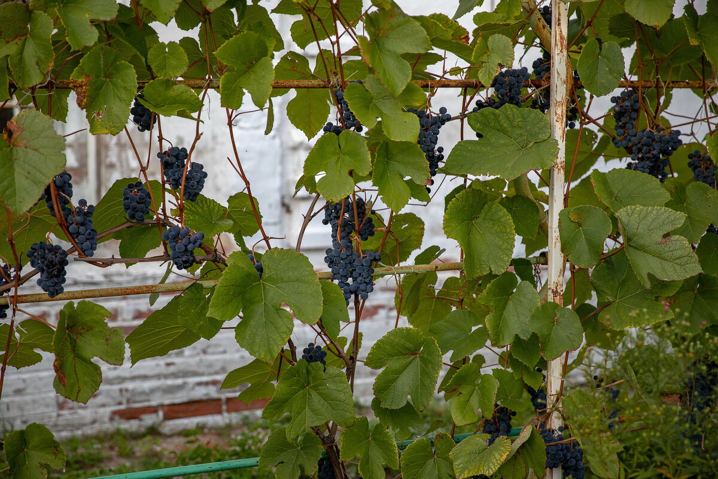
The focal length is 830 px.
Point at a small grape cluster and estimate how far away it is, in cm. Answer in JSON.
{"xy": [431, 138], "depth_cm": 124.4}
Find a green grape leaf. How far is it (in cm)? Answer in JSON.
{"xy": [505, 143], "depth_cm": 122.2}
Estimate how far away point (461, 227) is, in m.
1.25
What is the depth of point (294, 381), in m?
1.21
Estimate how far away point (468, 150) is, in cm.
121.2
